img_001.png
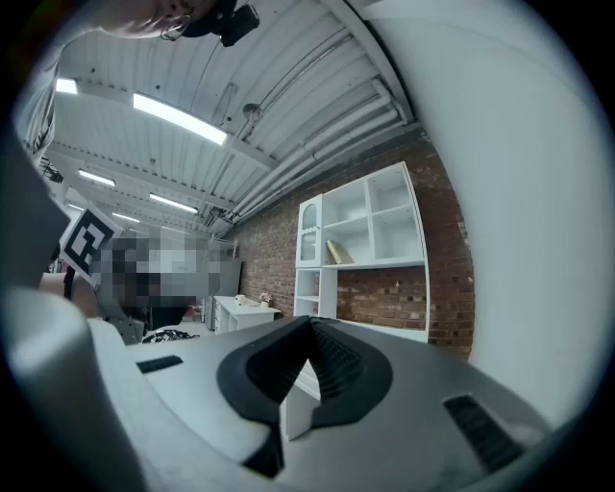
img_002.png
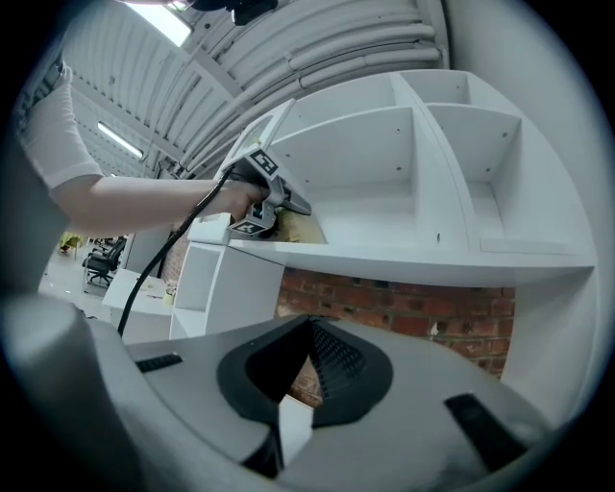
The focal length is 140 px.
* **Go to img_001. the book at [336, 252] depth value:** 1.09 meters
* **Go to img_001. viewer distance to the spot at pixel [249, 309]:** 1.65 meters
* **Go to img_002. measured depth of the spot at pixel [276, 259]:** 0.37 meters
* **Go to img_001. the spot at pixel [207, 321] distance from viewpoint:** 2.38 meters
